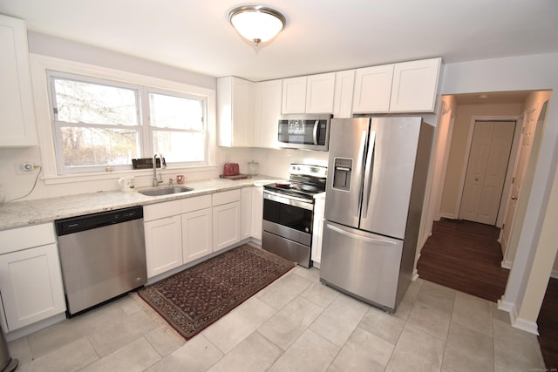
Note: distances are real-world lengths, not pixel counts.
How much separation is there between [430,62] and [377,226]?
5.39 ft

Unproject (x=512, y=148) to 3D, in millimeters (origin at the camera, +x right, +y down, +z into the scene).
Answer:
(4448, -715, 4723)

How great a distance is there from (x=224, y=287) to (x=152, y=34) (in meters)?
2.48

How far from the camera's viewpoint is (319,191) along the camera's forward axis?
313 cm

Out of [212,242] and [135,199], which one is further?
[212,242]

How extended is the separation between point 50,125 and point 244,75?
2.22 metres

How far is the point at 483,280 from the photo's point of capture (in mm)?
3002

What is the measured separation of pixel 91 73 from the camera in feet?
8.19

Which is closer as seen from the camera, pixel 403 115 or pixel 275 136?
pixel 403 115

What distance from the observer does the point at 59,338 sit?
6.30ft

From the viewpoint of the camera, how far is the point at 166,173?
3.20m

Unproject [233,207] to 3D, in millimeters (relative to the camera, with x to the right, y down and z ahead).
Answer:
(-622, 296, 3367)

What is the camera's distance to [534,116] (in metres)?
3.12

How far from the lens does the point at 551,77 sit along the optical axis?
2.13m

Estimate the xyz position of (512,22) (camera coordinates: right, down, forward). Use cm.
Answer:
(155, -109, 164)

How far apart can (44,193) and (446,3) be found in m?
3.52

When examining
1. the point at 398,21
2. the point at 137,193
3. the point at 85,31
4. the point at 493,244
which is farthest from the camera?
the point at 493,244

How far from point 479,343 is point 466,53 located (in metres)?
2.49

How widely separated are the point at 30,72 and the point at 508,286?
4.86 m

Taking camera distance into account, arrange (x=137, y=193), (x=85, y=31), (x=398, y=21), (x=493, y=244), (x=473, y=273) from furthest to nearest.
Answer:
(x=493, y=244) > (x=473, y=273) > (x=137, y=193) > (x=85, y=31) > (x=398, y=21)

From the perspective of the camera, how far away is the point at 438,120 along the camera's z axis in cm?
266

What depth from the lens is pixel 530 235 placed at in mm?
2303
